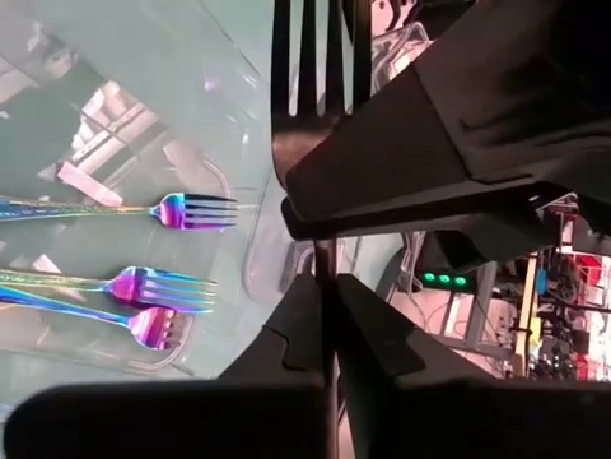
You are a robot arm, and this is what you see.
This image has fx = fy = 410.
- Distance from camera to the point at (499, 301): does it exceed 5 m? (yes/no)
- no
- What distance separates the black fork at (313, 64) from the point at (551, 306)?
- about 3.94 m
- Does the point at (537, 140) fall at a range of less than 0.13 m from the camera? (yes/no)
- yes
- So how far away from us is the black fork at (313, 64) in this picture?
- about 0.11 m
